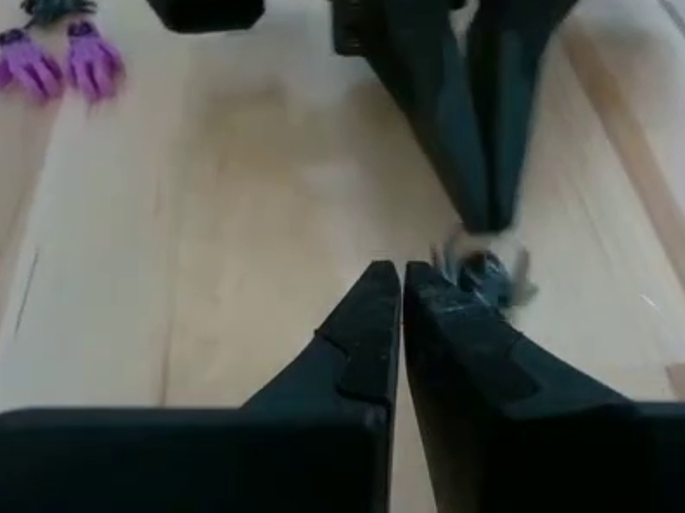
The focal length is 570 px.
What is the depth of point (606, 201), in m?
0.16
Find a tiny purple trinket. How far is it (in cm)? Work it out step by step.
Location: (96, 64)
Opposite edges: (70, 82), (109, 43)
Apparent size = √((109 - 70)² + (82 - 43)²) = 55 px
Actual size ≈ 1.9 cm
Distance from the camera = focal length × actual size / apparent size = 570 × 1.9 / 55 = 19.7 cm
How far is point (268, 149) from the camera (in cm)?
17.8
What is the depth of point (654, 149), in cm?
16.9
